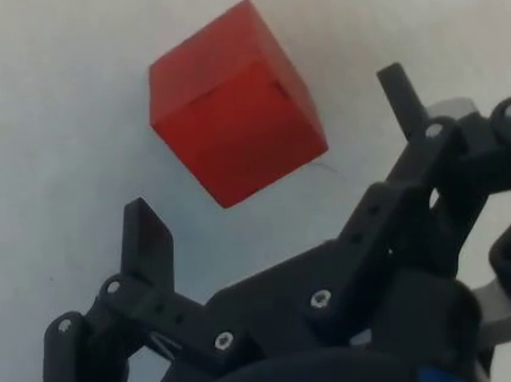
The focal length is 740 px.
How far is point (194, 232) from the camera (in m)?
0.369
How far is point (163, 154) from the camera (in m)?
0.339
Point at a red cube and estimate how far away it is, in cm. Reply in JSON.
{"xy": [232, 103], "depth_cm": 26.7}
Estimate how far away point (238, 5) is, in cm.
29.2
